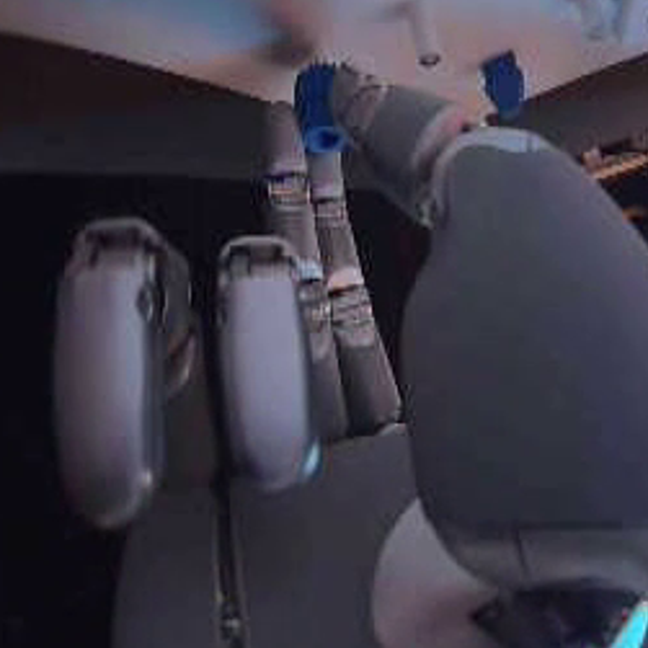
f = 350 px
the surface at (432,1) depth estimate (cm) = 9.5
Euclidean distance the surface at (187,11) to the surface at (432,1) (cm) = 8.3
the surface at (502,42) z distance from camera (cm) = 12.3
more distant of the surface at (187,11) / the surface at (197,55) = surface at (197,55)
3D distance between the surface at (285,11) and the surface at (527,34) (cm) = 11.5
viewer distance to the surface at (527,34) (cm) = 11.8
